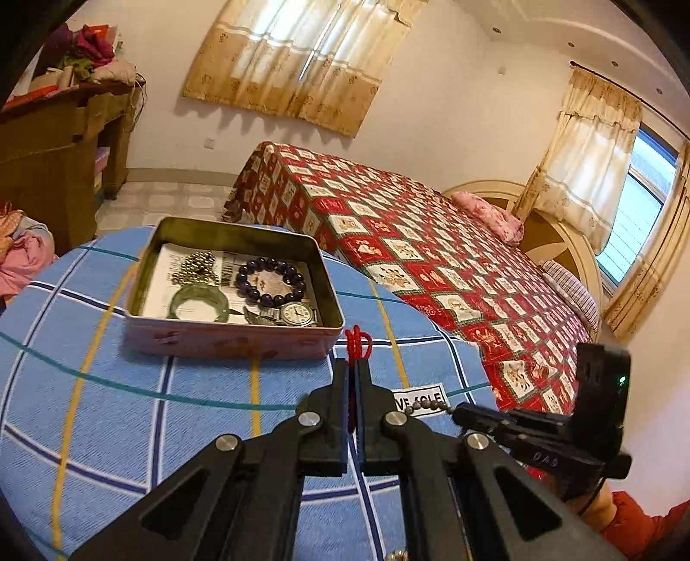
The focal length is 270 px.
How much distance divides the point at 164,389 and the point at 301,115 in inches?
82.72

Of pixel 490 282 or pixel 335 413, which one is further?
pixel 490 282

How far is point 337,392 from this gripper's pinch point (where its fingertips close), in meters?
0.035

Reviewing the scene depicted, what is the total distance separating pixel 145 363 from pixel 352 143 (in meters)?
2.471

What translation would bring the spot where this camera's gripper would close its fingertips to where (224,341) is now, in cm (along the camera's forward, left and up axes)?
(7.0, 10.2, -0.1)

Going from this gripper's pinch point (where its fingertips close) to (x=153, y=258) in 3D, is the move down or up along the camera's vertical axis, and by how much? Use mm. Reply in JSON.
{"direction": "up", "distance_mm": 78}

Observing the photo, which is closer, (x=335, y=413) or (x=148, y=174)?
(x=335, y=413)

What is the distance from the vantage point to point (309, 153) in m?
1.132

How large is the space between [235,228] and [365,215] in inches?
17.36

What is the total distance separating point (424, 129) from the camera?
2283 mm

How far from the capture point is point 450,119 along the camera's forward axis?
2.262 m

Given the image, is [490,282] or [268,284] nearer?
[268,284]

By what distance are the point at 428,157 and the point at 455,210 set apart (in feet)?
4.170

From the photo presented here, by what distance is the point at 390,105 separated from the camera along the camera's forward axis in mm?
1965

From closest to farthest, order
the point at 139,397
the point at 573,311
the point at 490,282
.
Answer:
the point at 139,397 < the point at 490,282 < the point at 573,311

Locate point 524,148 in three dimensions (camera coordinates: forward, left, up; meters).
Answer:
(1.694, -1.572, 1.329)

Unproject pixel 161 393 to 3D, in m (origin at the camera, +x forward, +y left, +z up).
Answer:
(0.162, 0.147, -0.076)

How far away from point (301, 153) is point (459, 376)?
1127 millimetres

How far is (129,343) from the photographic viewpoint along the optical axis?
0.571 ft

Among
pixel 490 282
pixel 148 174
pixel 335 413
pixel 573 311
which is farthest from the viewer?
pixel 148 174

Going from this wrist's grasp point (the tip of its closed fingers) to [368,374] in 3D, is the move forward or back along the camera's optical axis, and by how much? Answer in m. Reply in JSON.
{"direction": "back", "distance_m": 0.022}

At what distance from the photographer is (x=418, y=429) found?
0.240ft

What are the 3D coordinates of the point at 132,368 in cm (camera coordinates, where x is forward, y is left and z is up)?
(16.1, 18.0, -5.9)

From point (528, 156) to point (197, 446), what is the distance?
8.713 ft

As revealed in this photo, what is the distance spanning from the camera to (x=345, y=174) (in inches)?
40.86

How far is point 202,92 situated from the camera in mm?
1216

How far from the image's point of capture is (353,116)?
1901mm
